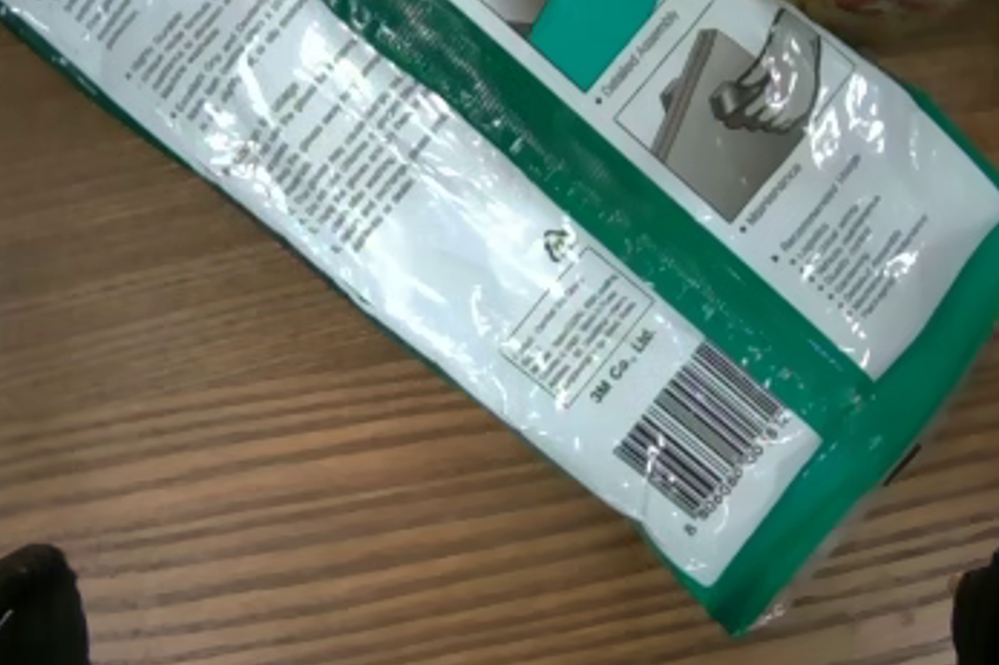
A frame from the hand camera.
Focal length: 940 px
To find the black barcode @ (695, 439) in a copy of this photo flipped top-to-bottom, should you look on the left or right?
right
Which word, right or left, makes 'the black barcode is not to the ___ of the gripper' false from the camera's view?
right
